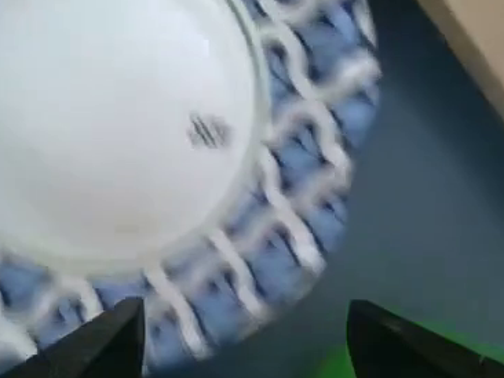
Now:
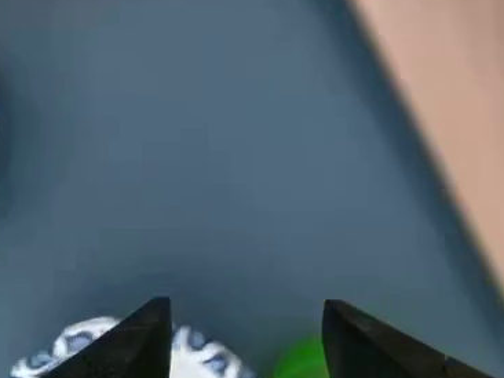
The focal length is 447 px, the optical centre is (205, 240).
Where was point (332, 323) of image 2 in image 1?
on the gripper
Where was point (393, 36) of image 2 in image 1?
out of view
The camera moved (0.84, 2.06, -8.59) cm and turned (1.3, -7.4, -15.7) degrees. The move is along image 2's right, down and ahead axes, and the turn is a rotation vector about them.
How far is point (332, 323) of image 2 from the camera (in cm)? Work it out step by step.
Same point in image 1: it moves with the camera, so can't triangulate
Depth ≈ 9.6 cm
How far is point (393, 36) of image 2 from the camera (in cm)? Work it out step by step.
Same point in image 1: out of view, so can't triangulate
Depth ≈ 20.2 cm
